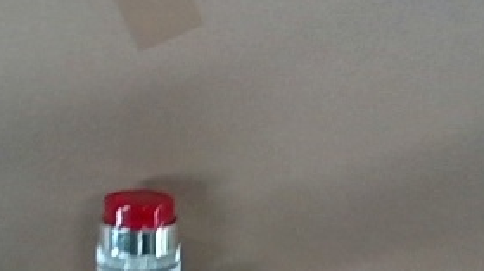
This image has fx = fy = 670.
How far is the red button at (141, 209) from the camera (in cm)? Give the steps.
True span: about 2.2 cm
Edges: (104, 209), (173, 209)
Span in the image = 173 - 104 = 69 px
Distance = focal length * true span / span in the image = 670 * 2.2 / 69 = 21.4 cm
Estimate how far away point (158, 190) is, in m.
0.238
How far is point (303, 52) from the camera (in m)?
0.225
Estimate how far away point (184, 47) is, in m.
0.224
